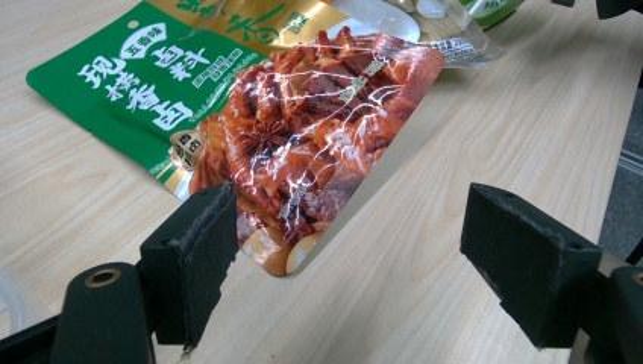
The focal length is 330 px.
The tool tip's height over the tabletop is 57 millimeters.
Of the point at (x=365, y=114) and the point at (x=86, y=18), the point at (x=365, y=114) is higher.
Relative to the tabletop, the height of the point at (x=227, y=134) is 15 millimeters.
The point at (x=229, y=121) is 16 millimeters above the tabletop.
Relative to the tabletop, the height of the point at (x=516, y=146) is 0 millimeters.
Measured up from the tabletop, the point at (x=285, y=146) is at 18 millimeters.
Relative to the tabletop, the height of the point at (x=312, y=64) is 31 millimeters.
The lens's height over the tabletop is 152 millimeters.
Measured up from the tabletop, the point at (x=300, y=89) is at 27 millimeters.
